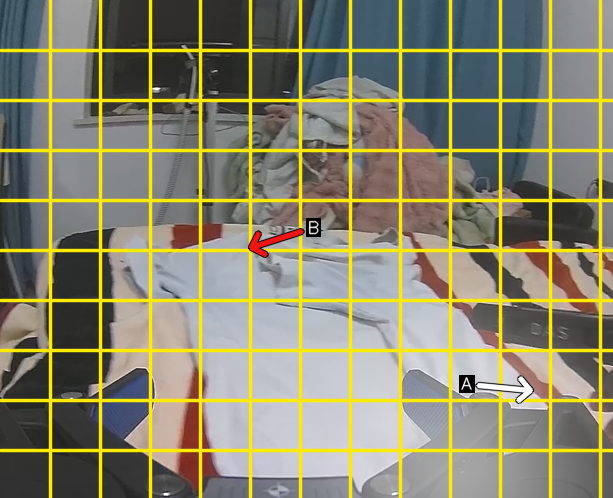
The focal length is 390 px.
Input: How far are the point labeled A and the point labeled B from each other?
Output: 18.4 in.
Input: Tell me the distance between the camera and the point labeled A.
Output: 14.9 in.
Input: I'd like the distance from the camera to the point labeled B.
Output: 24.8 in.
